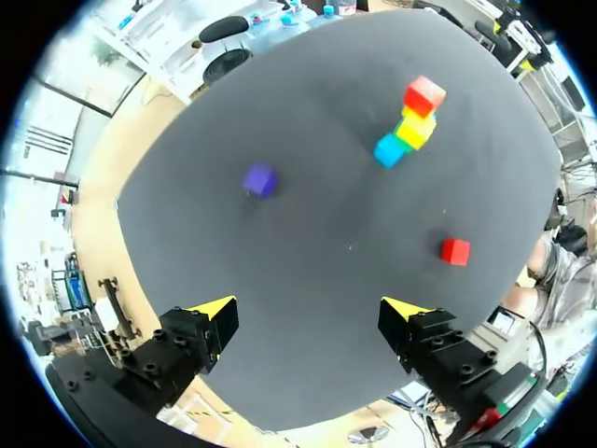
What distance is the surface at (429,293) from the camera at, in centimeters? approx. 23.0 cm
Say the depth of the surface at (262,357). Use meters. approx. 0.261 m
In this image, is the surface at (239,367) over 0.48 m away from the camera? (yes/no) no
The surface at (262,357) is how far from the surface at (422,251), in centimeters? approx. 28.9 cm
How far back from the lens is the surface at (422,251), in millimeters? approx. 235 mm
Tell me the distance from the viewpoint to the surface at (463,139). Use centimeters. approx. 22.7 cm
